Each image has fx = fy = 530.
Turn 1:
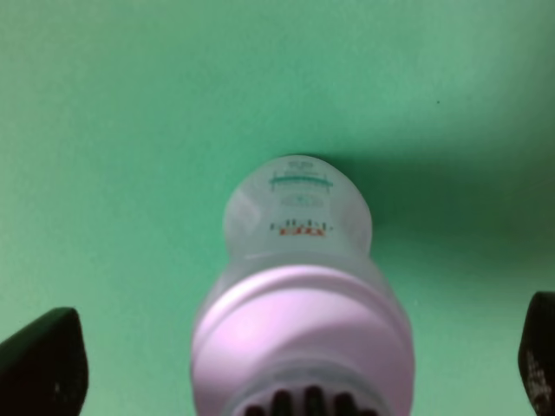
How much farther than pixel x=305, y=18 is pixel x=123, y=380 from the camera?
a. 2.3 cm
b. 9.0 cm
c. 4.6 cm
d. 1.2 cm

c.

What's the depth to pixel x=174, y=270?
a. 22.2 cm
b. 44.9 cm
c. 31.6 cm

a.

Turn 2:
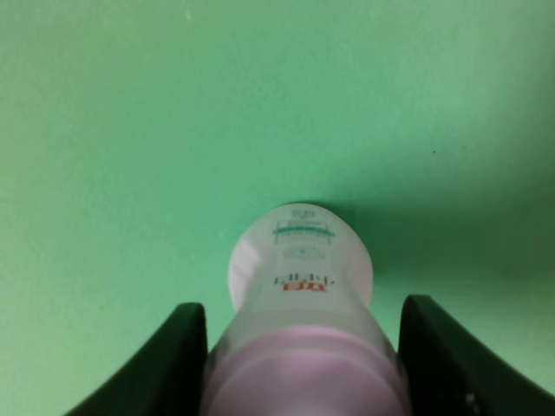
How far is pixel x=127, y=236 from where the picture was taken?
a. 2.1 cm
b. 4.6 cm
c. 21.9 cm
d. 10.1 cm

c.

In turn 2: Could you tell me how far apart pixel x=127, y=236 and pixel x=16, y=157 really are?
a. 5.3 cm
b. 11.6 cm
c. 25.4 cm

a.

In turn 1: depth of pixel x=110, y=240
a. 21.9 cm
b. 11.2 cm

a.

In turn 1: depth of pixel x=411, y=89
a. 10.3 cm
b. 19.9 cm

b.

